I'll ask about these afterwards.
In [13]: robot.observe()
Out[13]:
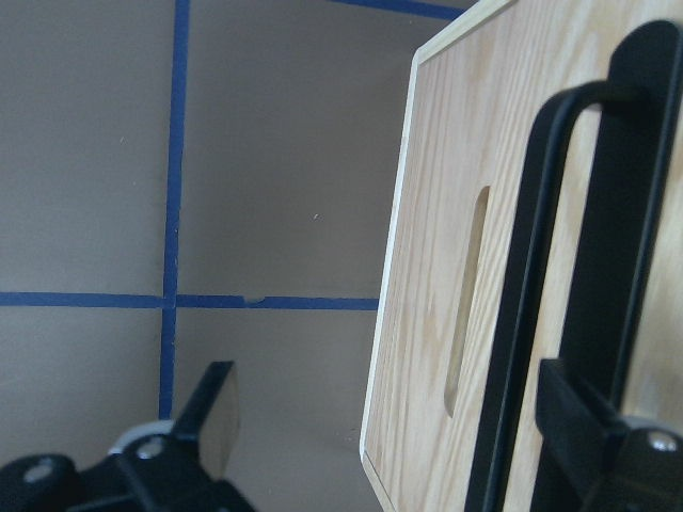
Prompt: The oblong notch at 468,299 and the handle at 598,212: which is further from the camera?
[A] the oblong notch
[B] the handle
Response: A

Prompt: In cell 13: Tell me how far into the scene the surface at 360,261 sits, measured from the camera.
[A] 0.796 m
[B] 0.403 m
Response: B

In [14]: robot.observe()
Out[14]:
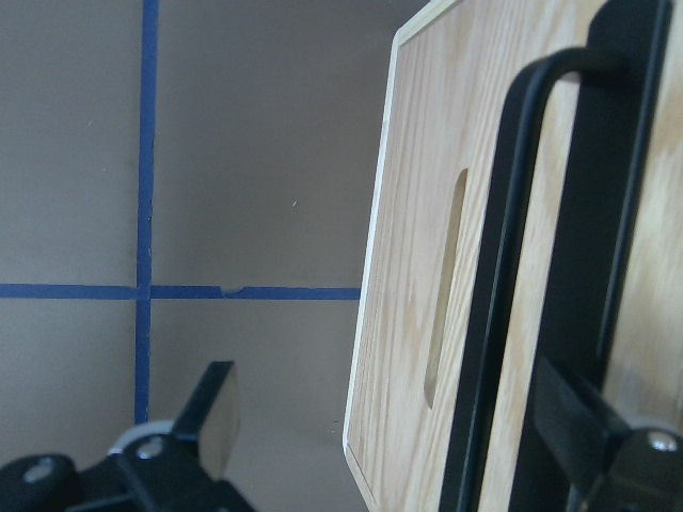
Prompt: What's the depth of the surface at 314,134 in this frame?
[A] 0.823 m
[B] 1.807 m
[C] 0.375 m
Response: C

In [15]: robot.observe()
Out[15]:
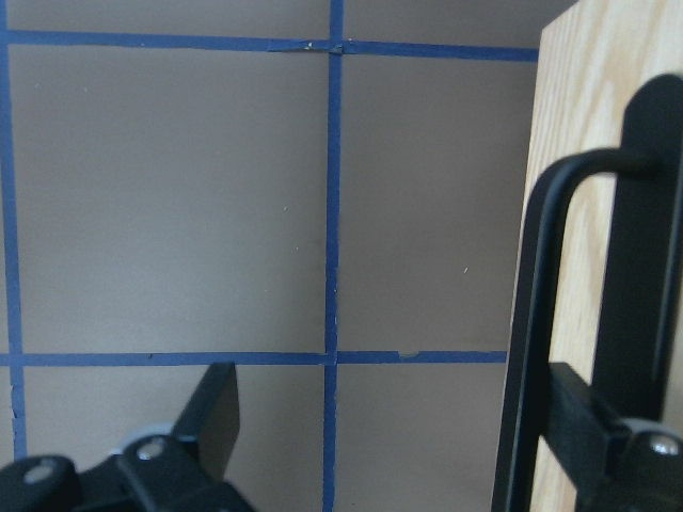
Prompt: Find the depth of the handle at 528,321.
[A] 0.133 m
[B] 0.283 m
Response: A

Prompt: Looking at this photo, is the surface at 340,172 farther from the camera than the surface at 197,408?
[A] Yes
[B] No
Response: A

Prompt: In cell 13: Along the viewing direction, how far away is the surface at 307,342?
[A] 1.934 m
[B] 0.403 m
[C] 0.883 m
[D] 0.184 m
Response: B

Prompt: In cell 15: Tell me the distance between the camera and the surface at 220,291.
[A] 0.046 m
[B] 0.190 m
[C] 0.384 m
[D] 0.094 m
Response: C

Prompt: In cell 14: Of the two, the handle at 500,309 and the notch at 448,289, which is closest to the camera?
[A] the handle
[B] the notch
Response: A

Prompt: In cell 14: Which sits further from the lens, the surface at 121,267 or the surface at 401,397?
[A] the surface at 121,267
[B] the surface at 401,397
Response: A

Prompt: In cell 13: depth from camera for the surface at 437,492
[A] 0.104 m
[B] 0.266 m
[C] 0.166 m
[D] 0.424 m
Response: B

